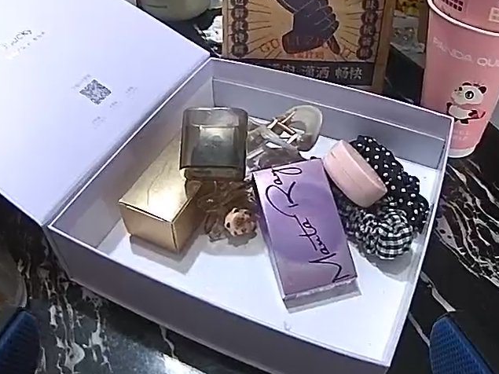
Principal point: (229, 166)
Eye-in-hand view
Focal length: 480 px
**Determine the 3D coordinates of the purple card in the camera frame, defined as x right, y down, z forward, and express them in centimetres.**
(4.8, 4.1, 31.1)

